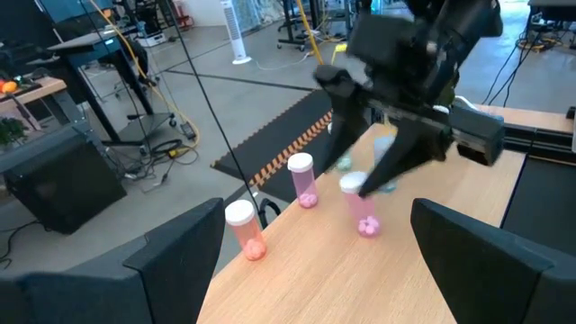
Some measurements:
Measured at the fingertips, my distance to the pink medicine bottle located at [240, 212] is 16.4 cm.
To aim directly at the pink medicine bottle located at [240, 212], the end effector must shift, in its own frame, down.
